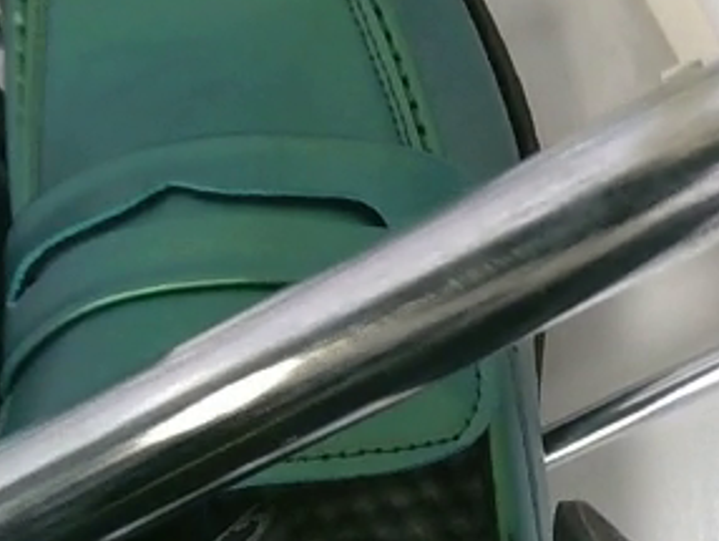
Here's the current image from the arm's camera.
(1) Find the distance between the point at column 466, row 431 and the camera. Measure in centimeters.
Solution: 14.6 cm
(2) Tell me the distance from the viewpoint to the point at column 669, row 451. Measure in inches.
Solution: 9.0 in
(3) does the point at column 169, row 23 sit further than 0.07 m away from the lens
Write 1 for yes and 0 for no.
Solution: 1
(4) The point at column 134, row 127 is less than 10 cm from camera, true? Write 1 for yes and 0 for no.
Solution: 0
